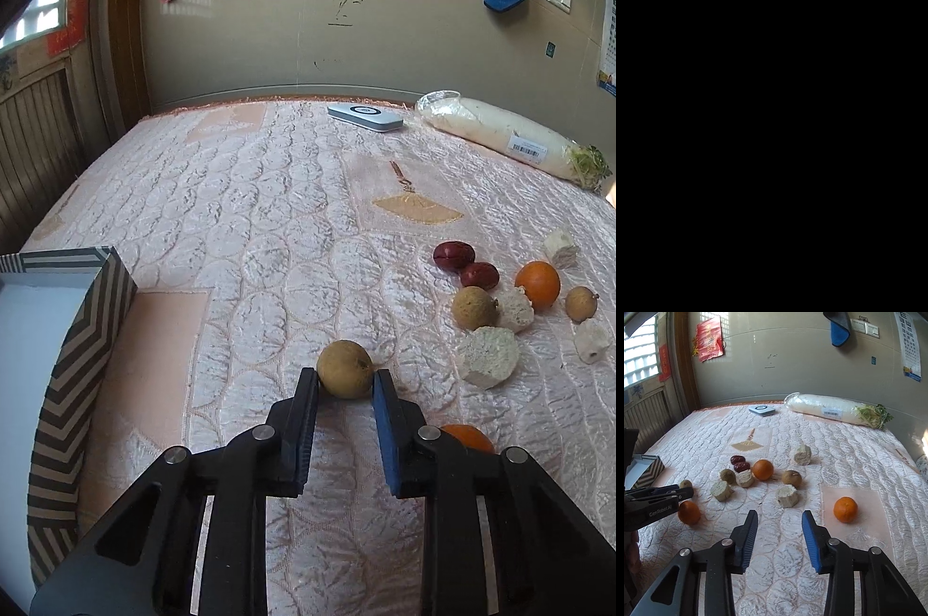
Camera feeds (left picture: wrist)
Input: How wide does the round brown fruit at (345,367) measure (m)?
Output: Approx. 0.024 m
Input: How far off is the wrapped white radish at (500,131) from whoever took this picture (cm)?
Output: Approx. 30.0 cm
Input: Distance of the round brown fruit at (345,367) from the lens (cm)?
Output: Approx. 11.6 cm
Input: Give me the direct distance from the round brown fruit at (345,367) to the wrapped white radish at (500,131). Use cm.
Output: Approx. 38.7 cm
